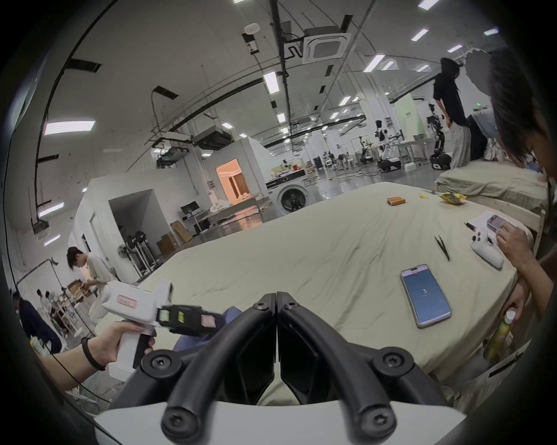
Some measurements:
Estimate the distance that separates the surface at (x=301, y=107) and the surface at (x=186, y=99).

~6.2 metres

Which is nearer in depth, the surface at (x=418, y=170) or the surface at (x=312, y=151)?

the surface at (x=418, y=170)

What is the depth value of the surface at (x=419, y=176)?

~2.6 metres

